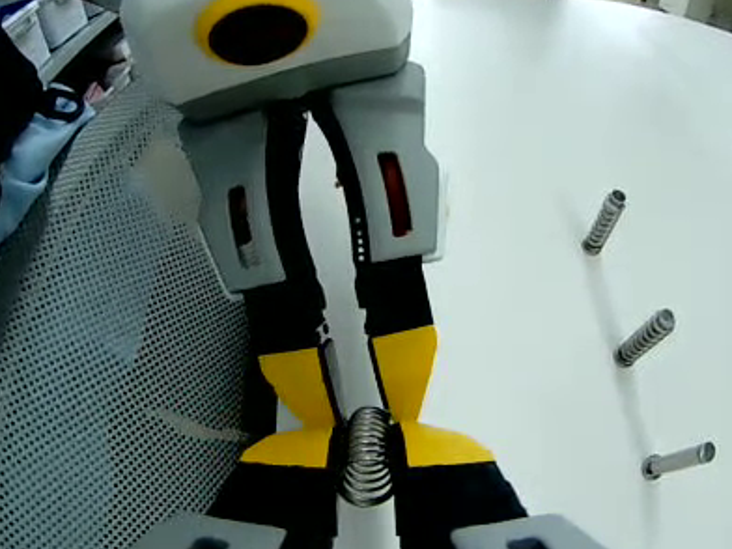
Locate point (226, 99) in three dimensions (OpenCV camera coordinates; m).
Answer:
(-0.041, -0.051, 0.103)

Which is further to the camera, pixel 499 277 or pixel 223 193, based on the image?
pixel 499 277

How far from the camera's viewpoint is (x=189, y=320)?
23.4 centimetres

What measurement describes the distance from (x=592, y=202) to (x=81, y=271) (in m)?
0.368

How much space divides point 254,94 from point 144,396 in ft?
0.575

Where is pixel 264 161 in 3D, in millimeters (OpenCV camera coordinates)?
(-32, -35, 118)

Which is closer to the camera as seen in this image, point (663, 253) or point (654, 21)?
point (663, 253)

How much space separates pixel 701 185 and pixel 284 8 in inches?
16.50

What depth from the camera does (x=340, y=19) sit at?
0.246 ft

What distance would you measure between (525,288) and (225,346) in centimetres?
20.7

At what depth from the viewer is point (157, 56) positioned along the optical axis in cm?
7.2

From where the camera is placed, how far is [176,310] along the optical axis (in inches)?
8.89

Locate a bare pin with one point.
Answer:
[680, 464]

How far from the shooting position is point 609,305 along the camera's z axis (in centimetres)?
23.8

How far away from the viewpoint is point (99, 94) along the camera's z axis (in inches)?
50.12

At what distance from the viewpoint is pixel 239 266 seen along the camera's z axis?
12.2 centimetres

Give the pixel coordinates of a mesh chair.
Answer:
(84, 396)

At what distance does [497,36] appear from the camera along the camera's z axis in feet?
1.504

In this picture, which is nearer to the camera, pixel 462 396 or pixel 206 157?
pixel 206 157
